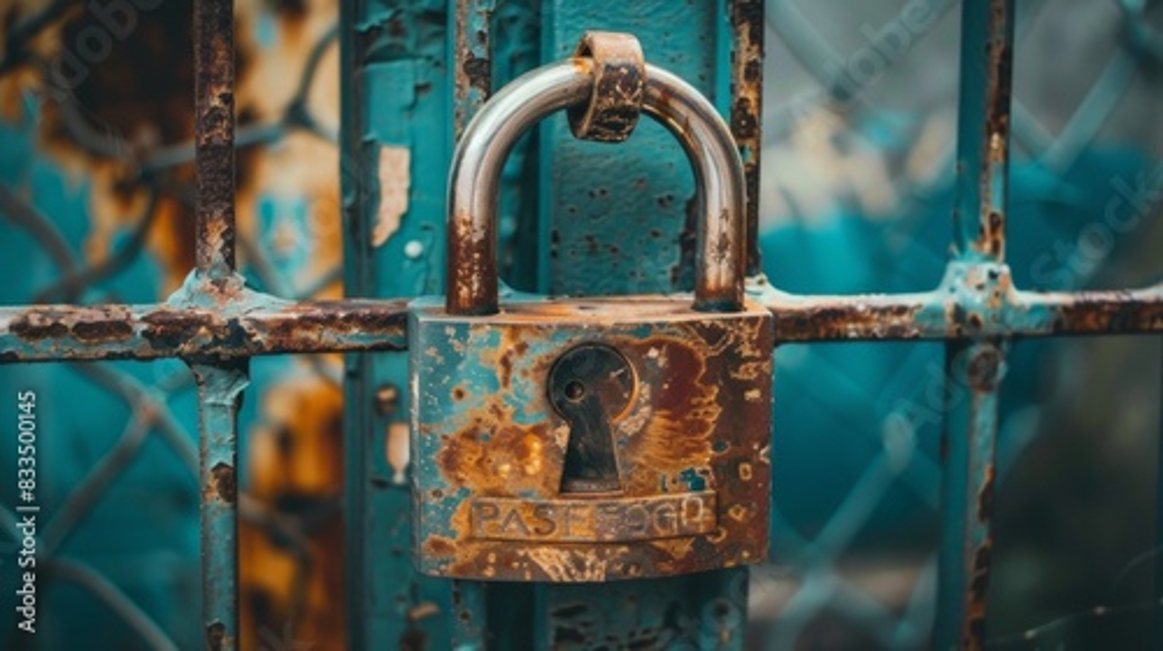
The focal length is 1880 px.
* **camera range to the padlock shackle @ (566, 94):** 34 centimetres
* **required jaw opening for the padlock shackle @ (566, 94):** 5 centimetres
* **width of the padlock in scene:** 6 centimetres
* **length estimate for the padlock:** 9 centimetres
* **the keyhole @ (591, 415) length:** 3 centimetres
